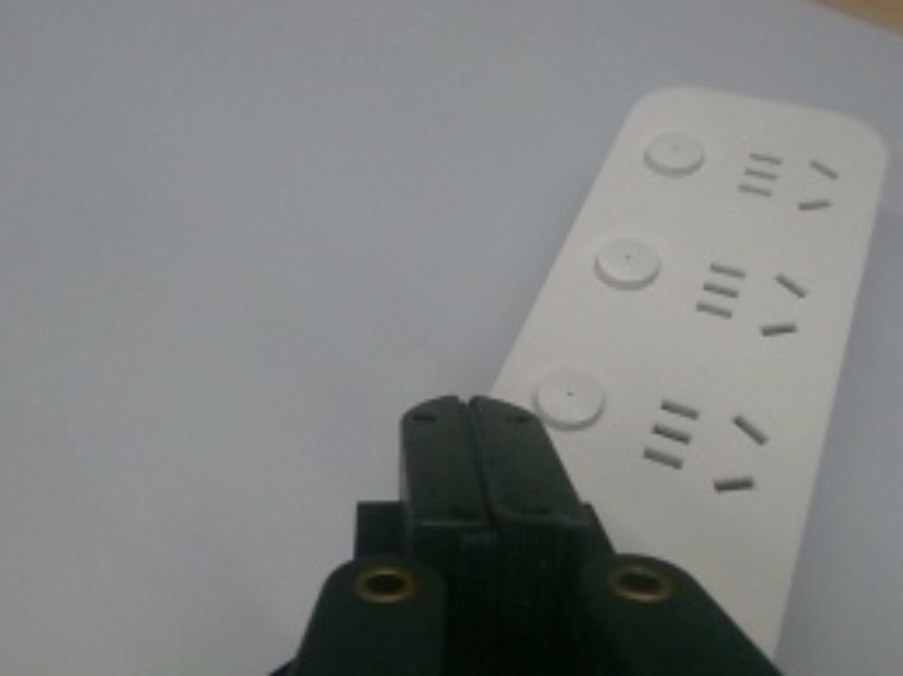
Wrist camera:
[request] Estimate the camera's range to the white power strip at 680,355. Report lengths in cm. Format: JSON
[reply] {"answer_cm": 16.3}
